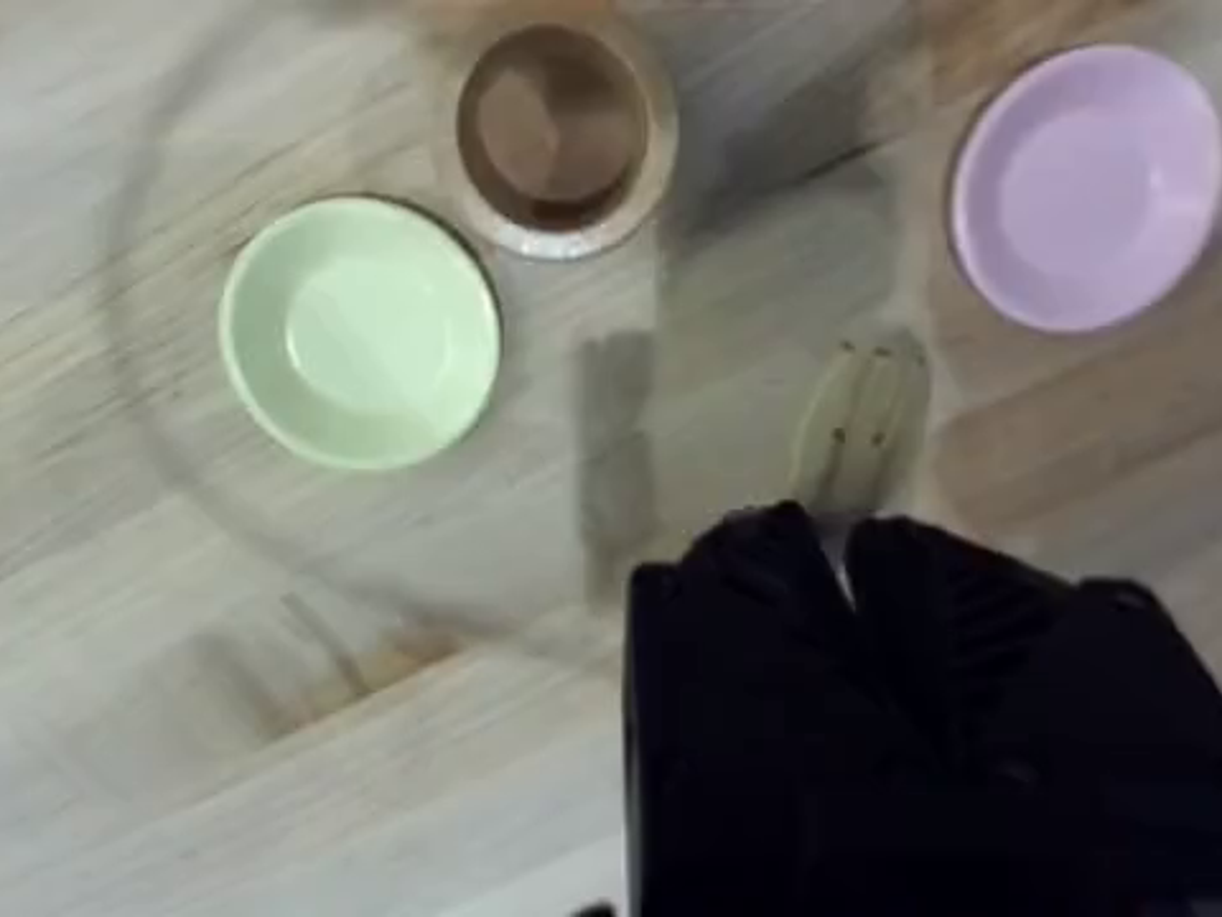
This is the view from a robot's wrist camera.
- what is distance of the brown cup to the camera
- I'd estimate 25.4 cm.
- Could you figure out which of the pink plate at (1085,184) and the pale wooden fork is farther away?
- Looks like the pink plate.
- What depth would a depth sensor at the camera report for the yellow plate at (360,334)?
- Somewhere near 27.6 cm.
